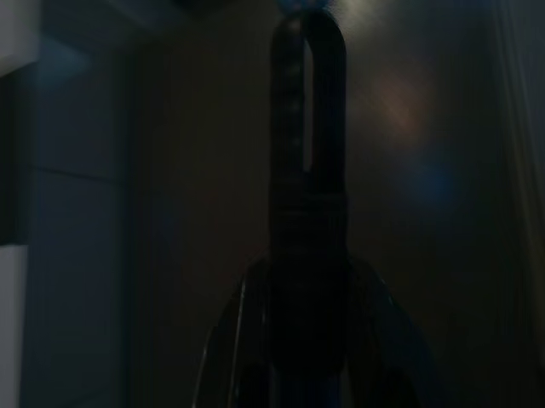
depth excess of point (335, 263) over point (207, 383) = 22 millimetres
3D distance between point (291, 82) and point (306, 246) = 40 millimetres
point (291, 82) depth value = 82 millimetres
